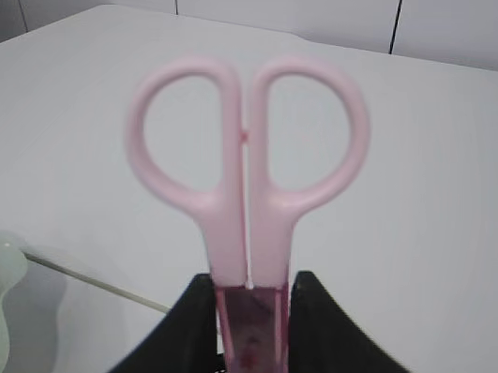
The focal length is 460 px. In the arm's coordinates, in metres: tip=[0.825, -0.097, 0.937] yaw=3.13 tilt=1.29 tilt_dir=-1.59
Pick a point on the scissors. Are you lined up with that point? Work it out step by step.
Scissors: pixel (251, 298)
Spot straight below the gripper: (250, 286)
Error right in the picture: about 0.000 m
Error up in the picture: about -0.008 m
Picture right, in the arm's axes = (cos(yaw), sin(yaw)) = (cos(3.13), sin(3.13)) = (-1.000, 0.012)
Picture up, in the arm's axes = (-sin(yaw), cos(yaw)) = (-0.012, -1.000)
Move = error right * picture right + error up * picture up = 0.000 * (-1.000, 0.012) + (-0.008) * (-0.012, -1.000) = (0.000, 0.008) m
New position = tip + move = (0.825, -0.097) + (0.000, 0.008) = (0.825, -0.089) m
Length of the move = sqrt(0.000^2 + 0.008^2) = 0.008 m
Lined up (within 0.02 m)? 0.008 < 0.02, so yes
